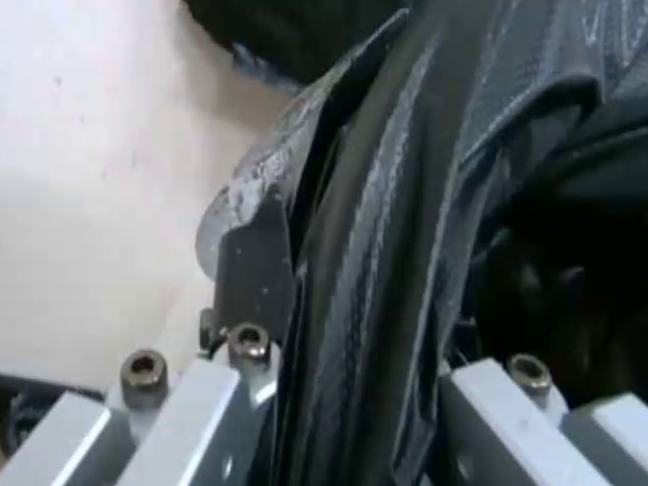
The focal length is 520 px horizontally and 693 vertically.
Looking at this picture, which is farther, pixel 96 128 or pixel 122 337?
pixel 122 337

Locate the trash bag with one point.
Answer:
(428, 160)

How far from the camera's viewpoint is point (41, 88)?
0.421 m

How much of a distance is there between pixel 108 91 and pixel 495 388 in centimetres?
42.3

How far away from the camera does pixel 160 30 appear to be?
42.8 centimetres

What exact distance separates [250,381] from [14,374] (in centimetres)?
56.6

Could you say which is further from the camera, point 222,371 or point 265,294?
point 265,294

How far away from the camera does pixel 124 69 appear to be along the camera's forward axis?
433mm

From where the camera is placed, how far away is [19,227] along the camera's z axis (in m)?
0.473

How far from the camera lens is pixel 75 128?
1.458ft

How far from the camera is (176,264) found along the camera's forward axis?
0.541m

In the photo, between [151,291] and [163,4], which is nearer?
[163,4]

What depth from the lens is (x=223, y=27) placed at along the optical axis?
1.328 ft

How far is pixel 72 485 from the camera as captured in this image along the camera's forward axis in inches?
2.93

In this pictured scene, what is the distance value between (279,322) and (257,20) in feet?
1.083

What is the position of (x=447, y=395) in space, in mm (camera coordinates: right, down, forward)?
(22, 21, 98)

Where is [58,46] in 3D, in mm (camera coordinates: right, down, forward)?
(-221, -123, 410)

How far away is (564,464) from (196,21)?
0.392 m
